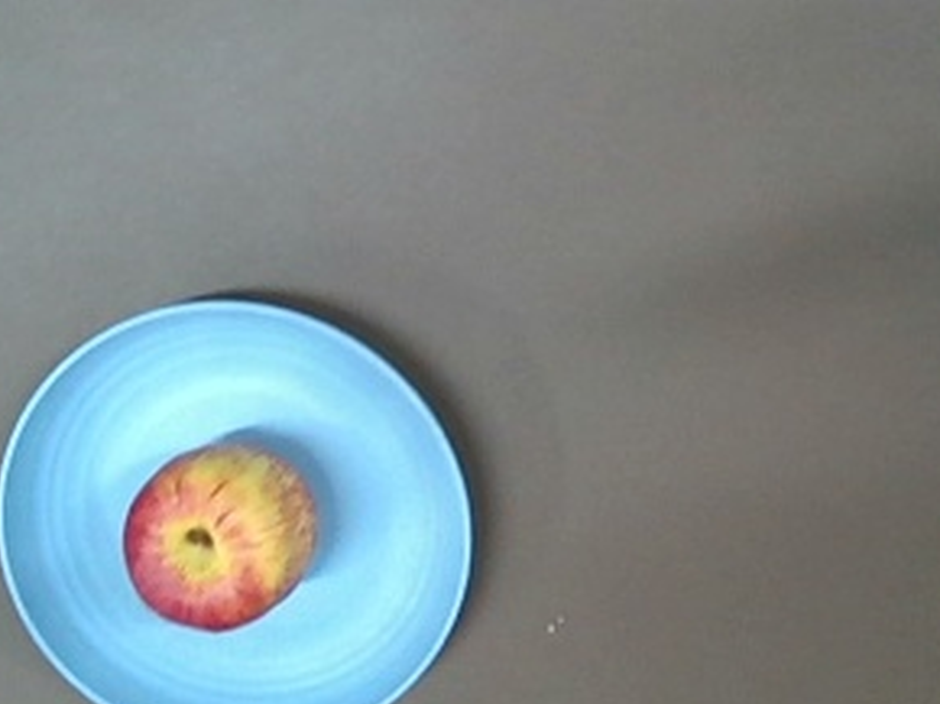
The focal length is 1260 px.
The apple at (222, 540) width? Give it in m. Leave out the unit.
0.077

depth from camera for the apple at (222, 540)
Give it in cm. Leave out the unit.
48.5

